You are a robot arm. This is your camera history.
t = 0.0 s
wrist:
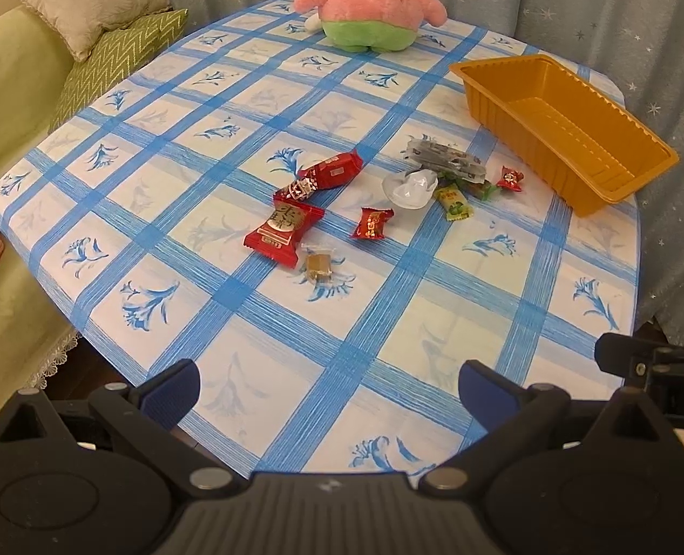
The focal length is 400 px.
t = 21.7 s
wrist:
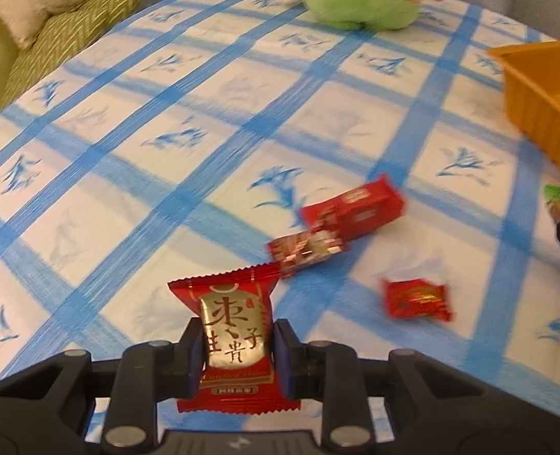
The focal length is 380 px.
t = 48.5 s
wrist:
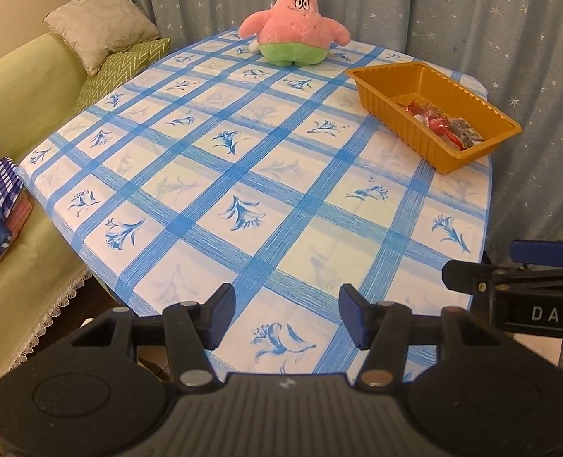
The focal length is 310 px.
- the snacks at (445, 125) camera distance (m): 0.457
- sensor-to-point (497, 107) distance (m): 0.707
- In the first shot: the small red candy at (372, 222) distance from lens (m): 0.358
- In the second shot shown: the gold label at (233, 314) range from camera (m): 0.144
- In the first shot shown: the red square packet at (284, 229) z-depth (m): 0.343
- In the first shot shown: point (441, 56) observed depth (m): 0.600
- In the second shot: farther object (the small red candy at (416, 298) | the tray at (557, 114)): tray
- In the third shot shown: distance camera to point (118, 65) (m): 0.970
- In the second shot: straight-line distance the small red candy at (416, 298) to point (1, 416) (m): 0.202
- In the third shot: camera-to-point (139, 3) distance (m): 1.084
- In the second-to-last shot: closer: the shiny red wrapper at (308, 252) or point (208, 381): point (208, 381)
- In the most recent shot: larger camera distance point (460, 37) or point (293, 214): point (460, 37)
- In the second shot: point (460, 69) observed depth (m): 0.395
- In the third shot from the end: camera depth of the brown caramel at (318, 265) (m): 0.341
